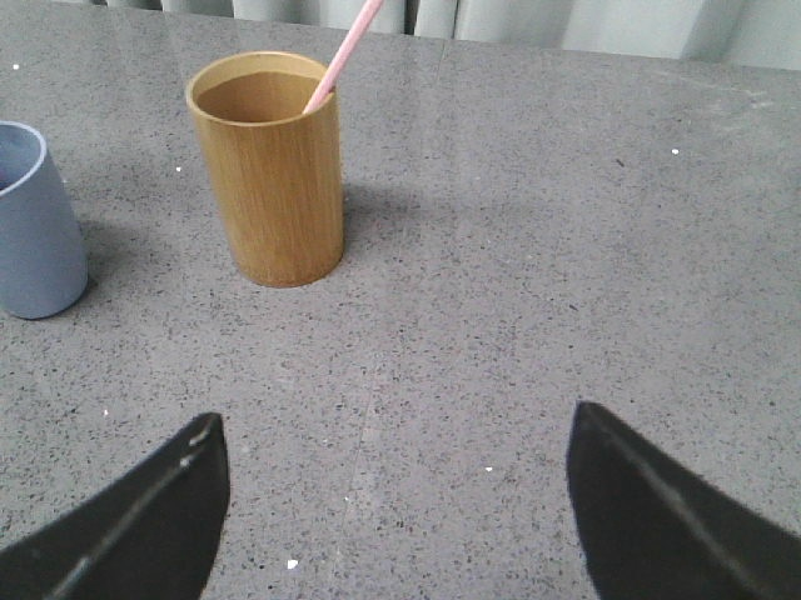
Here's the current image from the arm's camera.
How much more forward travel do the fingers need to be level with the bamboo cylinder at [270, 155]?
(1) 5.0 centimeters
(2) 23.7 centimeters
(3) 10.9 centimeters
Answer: (2) 23.7 centimeters
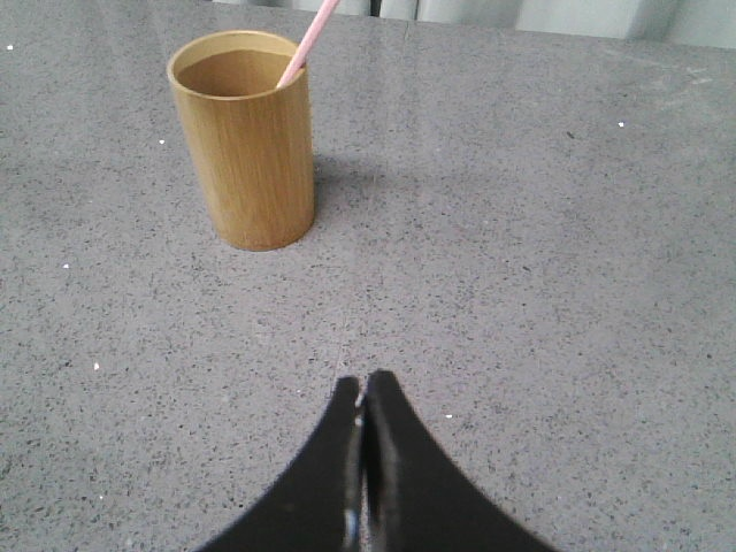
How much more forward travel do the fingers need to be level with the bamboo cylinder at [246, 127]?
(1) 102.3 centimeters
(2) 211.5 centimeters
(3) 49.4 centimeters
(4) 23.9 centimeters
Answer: (4) 23.9 centimeters
